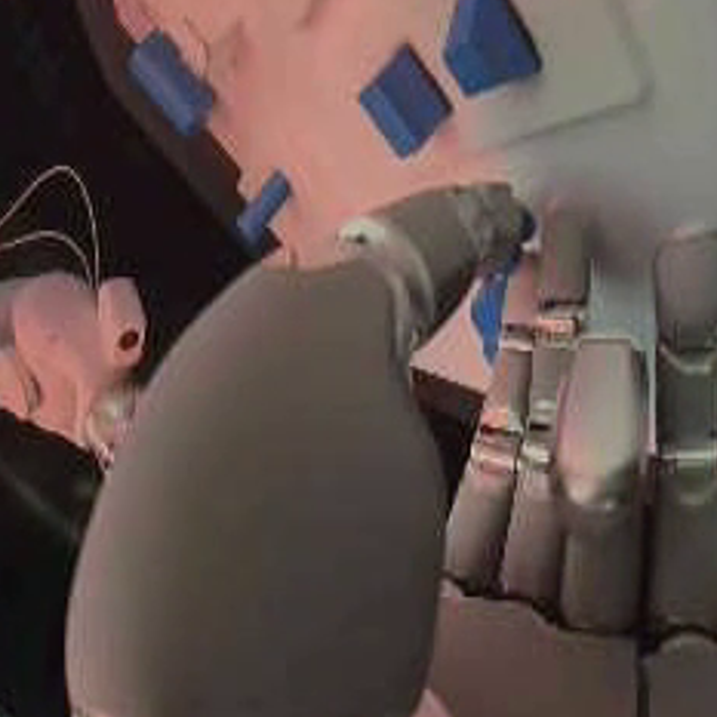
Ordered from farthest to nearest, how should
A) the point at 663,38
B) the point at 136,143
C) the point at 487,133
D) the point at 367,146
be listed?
1. the point at 136,143
2. the point at 367,146
3. the point at 487,133
4. the point at 663,38

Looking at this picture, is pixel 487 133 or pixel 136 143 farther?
pixel 136 143

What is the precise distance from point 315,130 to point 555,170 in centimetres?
12.6

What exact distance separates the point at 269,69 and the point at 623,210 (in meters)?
0.167

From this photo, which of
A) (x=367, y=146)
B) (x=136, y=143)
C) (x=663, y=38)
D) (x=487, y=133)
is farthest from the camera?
(x=136, y=143)

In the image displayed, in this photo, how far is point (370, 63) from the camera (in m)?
0.128

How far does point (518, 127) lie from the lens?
101 mm

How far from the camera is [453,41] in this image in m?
0.077

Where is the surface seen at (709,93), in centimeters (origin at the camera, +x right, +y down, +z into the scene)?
(7.3, -4.5, 5.9)

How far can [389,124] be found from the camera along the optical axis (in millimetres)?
112

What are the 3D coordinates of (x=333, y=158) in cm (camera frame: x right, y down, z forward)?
(-1.4, -8.1, 20.0)

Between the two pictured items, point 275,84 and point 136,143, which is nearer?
point 275,84

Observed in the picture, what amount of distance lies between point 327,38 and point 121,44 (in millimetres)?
353

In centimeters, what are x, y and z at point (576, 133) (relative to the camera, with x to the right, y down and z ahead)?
(5.8, -4.9, 9.4)

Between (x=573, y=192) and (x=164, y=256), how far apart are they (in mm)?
619

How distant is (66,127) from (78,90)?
1.84 inches

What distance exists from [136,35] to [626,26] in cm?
35.5

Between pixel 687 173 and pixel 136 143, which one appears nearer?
pixel 687 173

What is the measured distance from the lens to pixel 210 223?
621 millimetres

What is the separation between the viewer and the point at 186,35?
0.560 feet

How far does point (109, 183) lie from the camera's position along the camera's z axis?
0.548m

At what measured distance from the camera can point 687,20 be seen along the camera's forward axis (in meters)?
0.053

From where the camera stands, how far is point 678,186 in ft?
0.261
